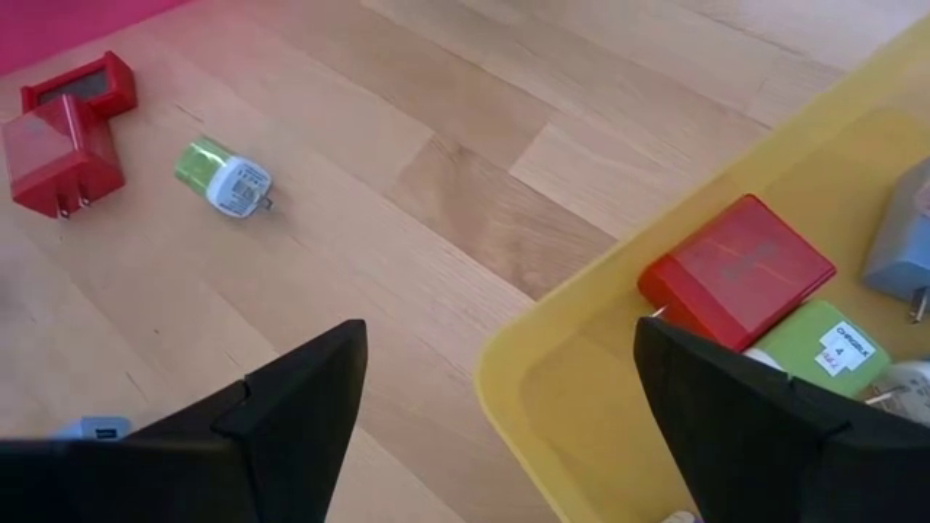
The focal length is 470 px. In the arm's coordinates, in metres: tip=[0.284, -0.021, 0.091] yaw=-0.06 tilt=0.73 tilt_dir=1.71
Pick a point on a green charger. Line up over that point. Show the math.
Green charger: pixel (818, 347)
Going straight down, the gripper lands at: (530, 387)
Error right in the image ~ 0.103 m
Error up in the image ~ 0.009 m
Image right, in the arm's axes = (cos(yaw), sin(yaw)) = (cos(-0.06), sin(-0.06)) = (0.998, -0.060)
Image up, in the arm's axes = (-sin(yaw), cos(yaw)) = (0.060, 0.998)
Move = error right * image right + error up * image up = 0.103 * (0.998, -0.060) + 0.009 * (0.060, 0.998) = (0.103, 0.003) m
Goal = tip + move = (0.284, -0.021) + (0.103, 0.003) = (0.387, -0.018) m
Distance to move = sqrt(0.103**2 + 0.003**2) = 0.103 m
Lined up before the move (within 0.02 m)? 0.103 >= 0.02, so no
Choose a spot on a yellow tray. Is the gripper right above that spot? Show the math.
Yellow tray: pixel (560, 392)
Going straight down, the gripper lands at: (530, 387)
Error right in the image ~ 0.012 m
Error up in the image ~ -0.002 m
Image right, in the arm's axes = (cos(yaw), sin(yaw)) = (cos(-0.06), sin(-0.06)) = (0.998, -0.060)
Image up, in the arm's axes = (-sin(yaw), cos(yaw)) = (0.060, 0.998)
Move = error right * image right + error up * image up = 0.012 * (0.998, -0.060) + (-0.002) * (0.060, 0.998) = (0.012, -0.003) m
Goal = tip + move = (0.284, -0.021) + (0.012, -0.003) = (0.296, -0.024) m
Distance to move = sqrt(0.012**2 + (-0.003)**2) = 0.012 m
Lined up (within 0.02 m)? 0.012 < 0.02, so yes
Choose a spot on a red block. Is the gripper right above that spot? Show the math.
Red block: pixel (741, 273)
Going straight down, the gripper lands at: (530, 387)
Error right in the image ~ 0.084 m
Error up in the image ~ 0.039 m
Image right, in the arm's axes = (cos(yaw), sin(yaw)) = (cos(-0.06), sin(-0.06)) = (0.998, -0.060)
Image up, in the arm's axes = (-sin(yaw), cos(yaw)) = (0.060, 0.998)
Move = error right * image right + error up * image up = 0.084 * (0.998, -0.060) + 0.039 * (0.060, 0.998) = (0.086, 0.034) m
Goal = tip + move = (0.284, -0.021) + (0.086, 0.034) = (0.370, 0.013) m
Distance to move = sqrt(0.086**2 + 0.034**2) = 0.092 m
Lined up (within 0.02 m)? 0.092 >= 0.02, so no
